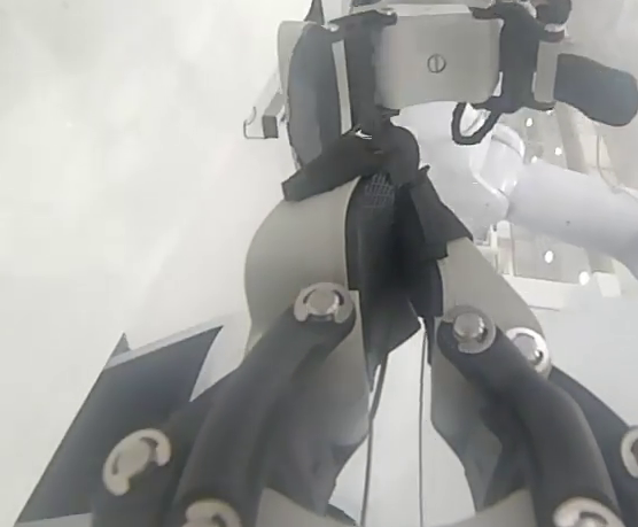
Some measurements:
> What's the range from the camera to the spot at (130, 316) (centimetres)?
41.3
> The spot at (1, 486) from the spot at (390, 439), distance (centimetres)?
24.7
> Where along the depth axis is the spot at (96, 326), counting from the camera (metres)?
0.374
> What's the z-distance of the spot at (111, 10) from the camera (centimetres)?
32.4
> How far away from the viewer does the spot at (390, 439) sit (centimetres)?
42.8
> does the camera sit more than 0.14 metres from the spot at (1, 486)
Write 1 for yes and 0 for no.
1
